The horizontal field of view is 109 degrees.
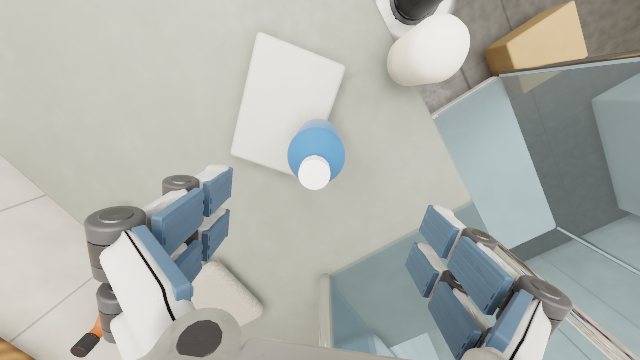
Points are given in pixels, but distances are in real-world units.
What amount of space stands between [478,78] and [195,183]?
1.679 m

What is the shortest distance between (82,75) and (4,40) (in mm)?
163

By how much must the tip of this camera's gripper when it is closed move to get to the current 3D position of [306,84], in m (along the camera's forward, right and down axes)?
(0.355, -0.033, -0.235)

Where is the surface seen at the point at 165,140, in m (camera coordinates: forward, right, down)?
(0.570, -0.385, -0.098)

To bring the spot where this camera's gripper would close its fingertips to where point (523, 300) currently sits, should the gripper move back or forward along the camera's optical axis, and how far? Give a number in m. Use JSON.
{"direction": "back", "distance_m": 0.072}

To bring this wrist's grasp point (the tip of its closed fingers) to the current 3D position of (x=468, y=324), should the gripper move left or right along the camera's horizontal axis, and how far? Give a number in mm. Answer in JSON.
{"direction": "right", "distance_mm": 59}

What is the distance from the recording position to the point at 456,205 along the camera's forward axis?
62.2 cm

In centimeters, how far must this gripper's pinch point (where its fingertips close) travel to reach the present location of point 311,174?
15.6

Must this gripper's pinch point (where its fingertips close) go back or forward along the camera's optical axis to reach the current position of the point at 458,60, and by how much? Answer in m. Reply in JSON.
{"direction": "forward", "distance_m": 0.210}

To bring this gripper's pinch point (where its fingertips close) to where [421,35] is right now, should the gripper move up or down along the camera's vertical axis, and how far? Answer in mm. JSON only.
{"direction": "up", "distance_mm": 245}

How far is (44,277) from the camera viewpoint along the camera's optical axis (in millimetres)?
659

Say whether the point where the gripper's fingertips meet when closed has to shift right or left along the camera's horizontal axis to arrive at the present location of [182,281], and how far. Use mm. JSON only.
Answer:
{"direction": "left", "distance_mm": 37}

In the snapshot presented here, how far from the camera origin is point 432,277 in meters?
0.127

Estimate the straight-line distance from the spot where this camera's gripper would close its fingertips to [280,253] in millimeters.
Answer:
582

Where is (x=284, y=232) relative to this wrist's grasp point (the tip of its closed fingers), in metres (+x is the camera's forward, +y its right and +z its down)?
(0.510, -0.105, 0.125)

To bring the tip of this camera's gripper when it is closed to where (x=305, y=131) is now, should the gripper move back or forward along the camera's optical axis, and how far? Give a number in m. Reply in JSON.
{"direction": "forward", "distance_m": 0.221}

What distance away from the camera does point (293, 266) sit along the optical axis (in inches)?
27.47

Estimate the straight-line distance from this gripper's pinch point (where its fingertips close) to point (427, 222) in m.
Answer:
0.062

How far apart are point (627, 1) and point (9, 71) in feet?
8.233

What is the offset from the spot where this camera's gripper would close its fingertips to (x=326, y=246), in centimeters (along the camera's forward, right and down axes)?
(52.5, 1.6, 17.0)
